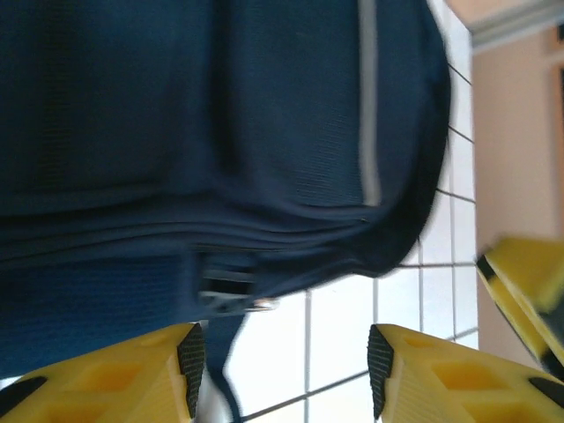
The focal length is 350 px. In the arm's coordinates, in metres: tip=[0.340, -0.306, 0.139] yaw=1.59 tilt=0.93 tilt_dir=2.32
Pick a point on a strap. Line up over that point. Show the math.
Strap: at (221, 371)
Going straight down, the gripper lands at: (165, 309)
Offset right in the image ~ 0.067 m
Offset up in the image ~ -0.053 m
Image right, in the arm's axes = (cos(yaw), sin(yaw)) = (cos(1.59), sin(1.59)) = (-0.019, 1.000)
Image up, in the arm's axes = (-sin(yaw), cos(yaw)) = (-1.000, -0.019)
Move = offset right * image right + offset up * image up = 0.067 * (-0.019, 1.000) + (-0.053) * (-1.000, -0.019) = (0.052, 0.068) m
Target = tip + move = (0.340, -0.306) + (0.052, 0.068) = (0.392, -0.238) m
Length of the move = sqrt(0.052**2 + 0.068**2) = 0.086 m
Lined up already (within 0.02 m)? 0.086 >= 0.02, so no
